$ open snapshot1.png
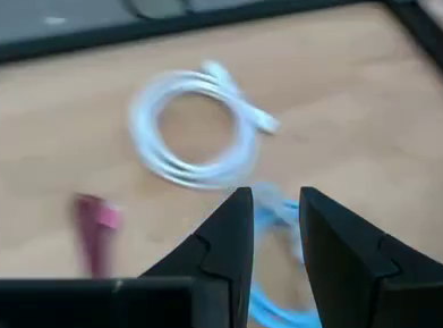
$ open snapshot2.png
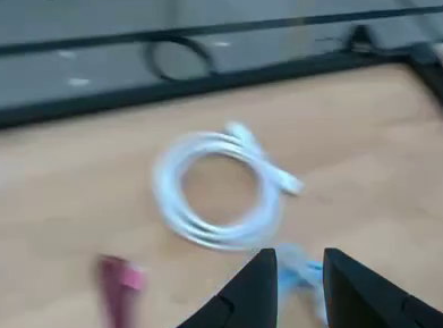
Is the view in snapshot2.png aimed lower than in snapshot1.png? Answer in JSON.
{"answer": "no"}
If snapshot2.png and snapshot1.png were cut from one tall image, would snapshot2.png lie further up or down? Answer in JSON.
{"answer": "up"}
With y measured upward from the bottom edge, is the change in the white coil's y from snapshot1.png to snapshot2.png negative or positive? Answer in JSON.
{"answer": "negative"}
